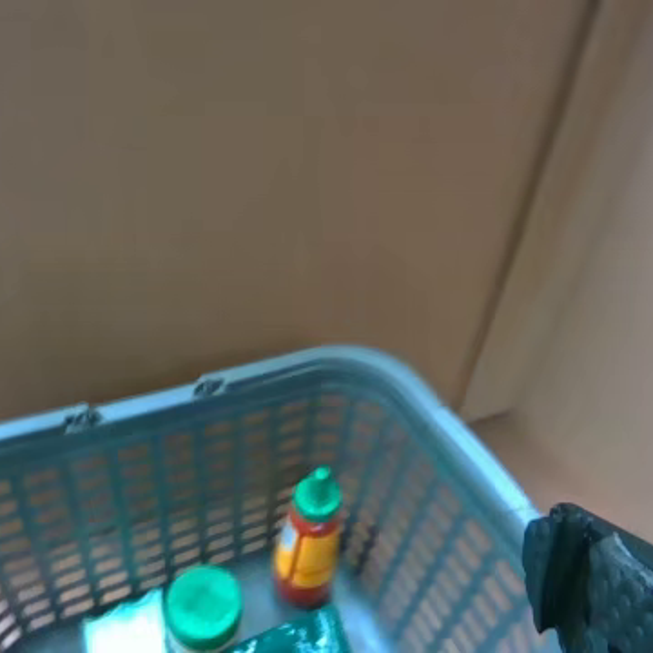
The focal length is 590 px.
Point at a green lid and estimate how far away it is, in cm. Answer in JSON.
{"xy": [204, 599], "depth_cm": 51.2}
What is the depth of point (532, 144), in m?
0.57
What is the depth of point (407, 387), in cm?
49.5
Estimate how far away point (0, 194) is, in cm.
42.1
